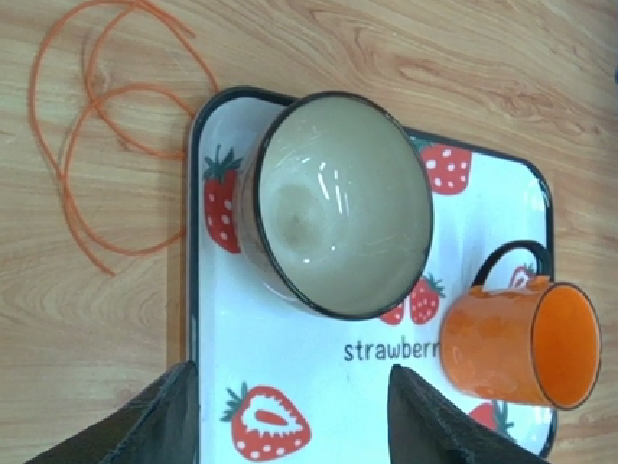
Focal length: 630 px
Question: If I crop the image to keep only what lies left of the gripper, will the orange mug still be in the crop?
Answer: no

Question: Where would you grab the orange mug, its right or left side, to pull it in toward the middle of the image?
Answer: left

